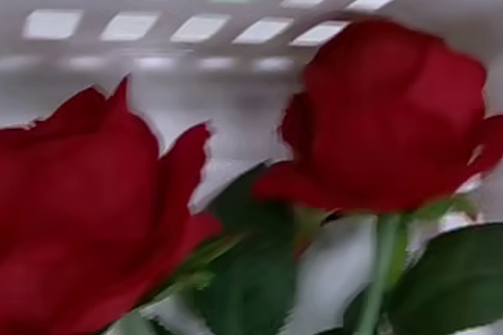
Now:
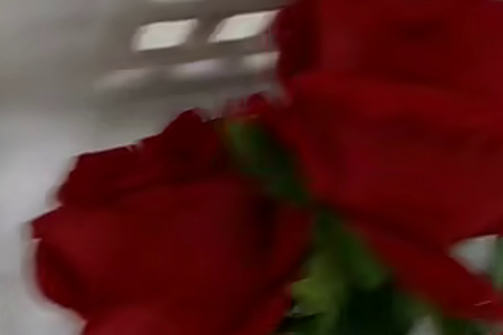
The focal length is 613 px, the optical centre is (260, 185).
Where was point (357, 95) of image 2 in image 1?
moved
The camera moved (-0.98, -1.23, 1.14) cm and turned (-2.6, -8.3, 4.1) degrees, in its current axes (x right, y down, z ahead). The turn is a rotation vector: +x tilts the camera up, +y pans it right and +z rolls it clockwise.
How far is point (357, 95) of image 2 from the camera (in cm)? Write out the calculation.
In image 1: it moved, so can't triangulate
Estimated depth ≈ 13.0 cm
